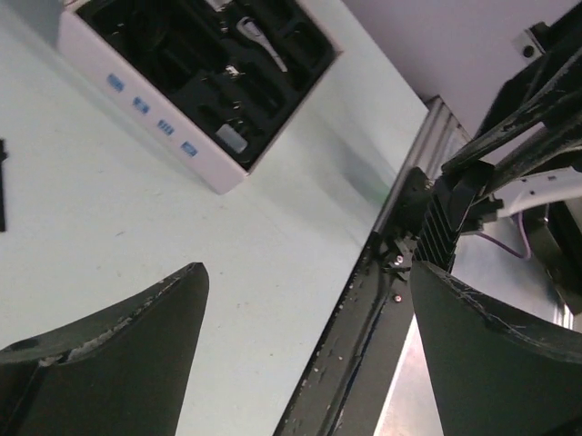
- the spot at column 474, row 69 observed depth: 693 mm
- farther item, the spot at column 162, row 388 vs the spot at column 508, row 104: the spot at column 508, row 104
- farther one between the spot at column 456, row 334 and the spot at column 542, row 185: the spot at column 542, row 185
